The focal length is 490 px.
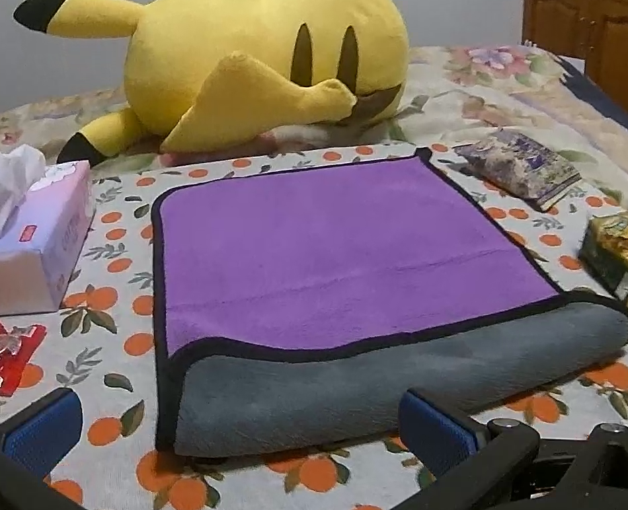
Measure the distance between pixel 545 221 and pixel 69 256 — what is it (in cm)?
43.0

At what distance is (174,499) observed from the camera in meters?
0.21

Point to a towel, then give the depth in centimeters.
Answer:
[345,251], 38.7 centimeters

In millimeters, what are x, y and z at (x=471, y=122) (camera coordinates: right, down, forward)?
(245, -203, 713)

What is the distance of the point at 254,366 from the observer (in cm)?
25.3

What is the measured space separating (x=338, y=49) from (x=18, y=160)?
0.42m

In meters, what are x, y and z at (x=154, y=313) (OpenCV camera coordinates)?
(-0.108, 0.040, 0.321)

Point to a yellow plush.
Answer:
[252, 53]

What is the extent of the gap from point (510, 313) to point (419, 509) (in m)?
0.27

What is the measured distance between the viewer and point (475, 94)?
83.8 cm

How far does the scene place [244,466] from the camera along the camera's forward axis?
0.756 feet

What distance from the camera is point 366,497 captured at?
21.8cm

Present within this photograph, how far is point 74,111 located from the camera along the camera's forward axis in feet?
2.59

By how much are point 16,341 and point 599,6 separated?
72.30 inches

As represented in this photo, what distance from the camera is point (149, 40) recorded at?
1.771 feet

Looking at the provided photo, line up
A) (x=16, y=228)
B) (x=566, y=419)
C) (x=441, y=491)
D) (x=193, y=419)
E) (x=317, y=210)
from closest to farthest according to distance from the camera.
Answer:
(x=441, y=491), (x=193, y=419), (x=566, y=419), (x=16, y=228), (x=317, y=210)

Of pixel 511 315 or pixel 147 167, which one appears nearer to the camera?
pixel 511 315

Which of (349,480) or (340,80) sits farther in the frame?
(340,80)

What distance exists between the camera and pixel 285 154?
55.6 cm
